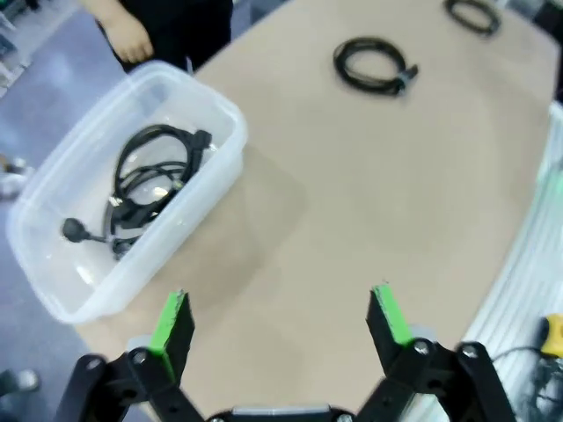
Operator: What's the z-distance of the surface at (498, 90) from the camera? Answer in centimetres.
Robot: 48.2
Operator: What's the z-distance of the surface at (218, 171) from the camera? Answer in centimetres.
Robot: 34.8
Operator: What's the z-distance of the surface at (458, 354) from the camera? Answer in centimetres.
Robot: 8.6
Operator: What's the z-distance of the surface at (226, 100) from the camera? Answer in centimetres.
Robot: 35.4
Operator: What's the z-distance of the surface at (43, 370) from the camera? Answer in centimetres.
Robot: 120.5
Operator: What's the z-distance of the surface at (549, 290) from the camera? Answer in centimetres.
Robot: 49.6
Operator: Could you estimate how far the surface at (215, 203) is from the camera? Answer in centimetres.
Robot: 43.8
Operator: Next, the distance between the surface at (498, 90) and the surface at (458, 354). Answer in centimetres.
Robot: 61.1
